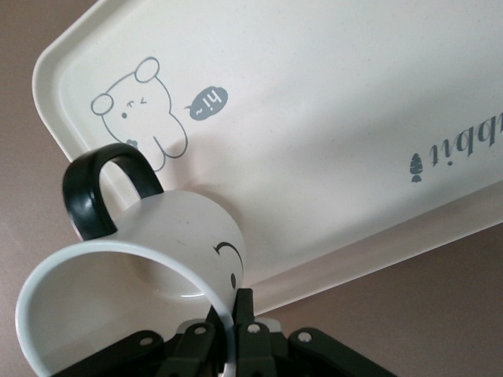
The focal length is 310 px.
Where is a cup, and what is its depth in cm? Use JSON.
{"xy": [151, 269], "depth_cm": 19.8}
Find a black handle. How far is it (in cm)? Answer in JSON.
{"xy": [89, 216], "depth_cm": 12.0}
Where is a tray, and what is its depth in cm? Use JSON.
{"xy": [339, 123], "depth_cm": 17.7}
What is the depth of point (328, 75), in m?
0.171
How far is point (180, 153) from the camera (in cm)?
20.1
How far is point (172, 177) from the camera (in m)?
0.207
